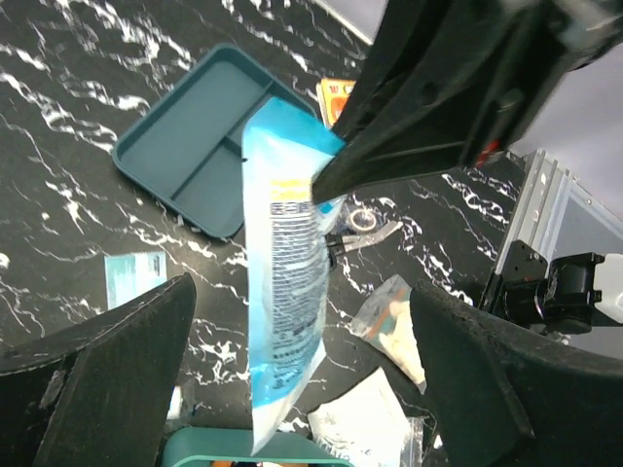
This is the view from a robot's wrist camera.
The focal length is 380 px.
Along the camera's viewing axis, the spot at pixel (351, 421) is 42.5 cm out.
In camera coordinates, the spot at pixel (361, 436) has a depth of 41.7 cm.
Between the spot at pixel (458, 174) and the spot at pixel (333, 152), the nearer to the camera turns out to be the spot at pixel (333, 152).
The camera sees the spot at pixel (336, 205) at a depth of 21.0 cm.
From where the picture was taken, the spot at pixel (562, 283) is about 44.9 cm away.
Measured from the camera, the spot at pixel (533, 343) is 8.1 cm away.
